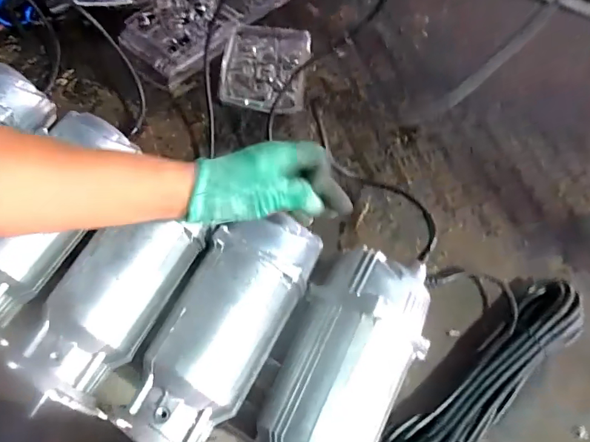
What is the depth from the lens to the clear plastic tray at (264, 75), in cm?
78.0
